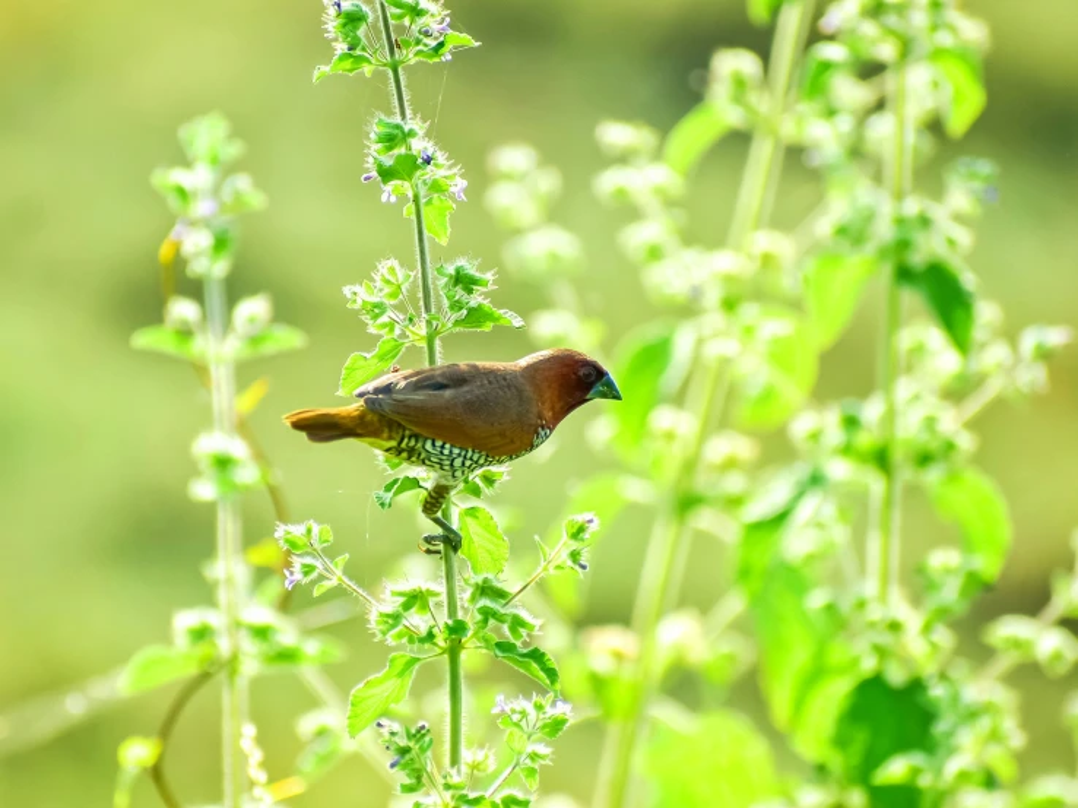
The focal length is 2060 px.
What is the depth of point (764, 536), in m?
0.974
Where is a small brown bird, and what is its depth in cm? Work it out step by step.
Location: (463, 414)
Edges: (285, 422), (615, 387)
Apparent size = √((615 − 285)² + (422 − 387)²) = 332 px
Actual size ≈ 10.8 cm
Distance from the camera = focal length × actual size ÷ apparent size = 2060 × 10.8 ÷ 332 = 67.0 cm
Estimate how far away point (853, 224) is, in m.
0.976
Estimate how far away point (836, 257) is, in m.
0.993
